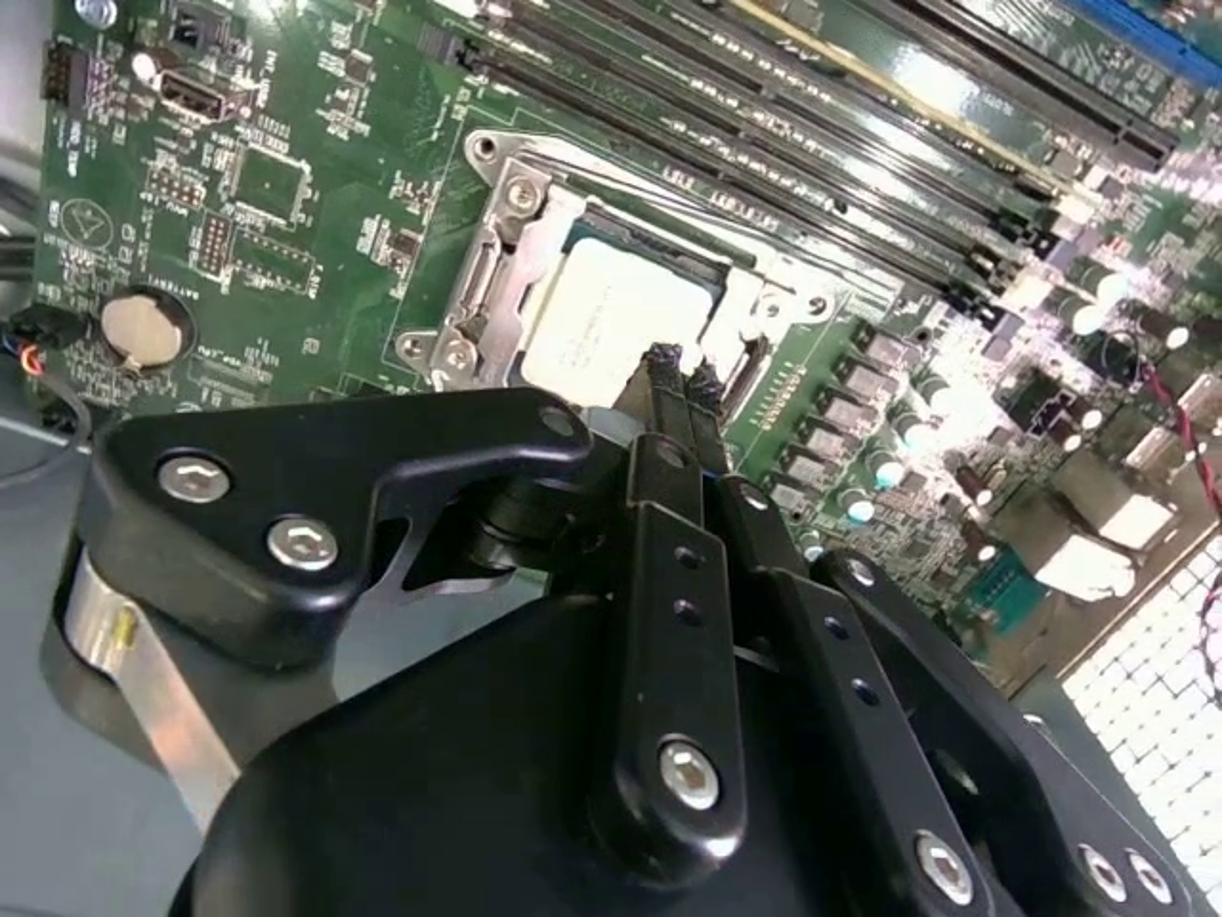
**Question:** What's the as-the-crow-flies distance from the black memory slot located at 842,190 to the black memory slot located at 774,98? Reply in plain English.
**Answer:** About 28 millimeters, straight-line.

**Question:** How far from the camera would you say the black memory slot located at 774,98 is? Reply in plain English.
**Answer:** Approximately 174 millimeters.

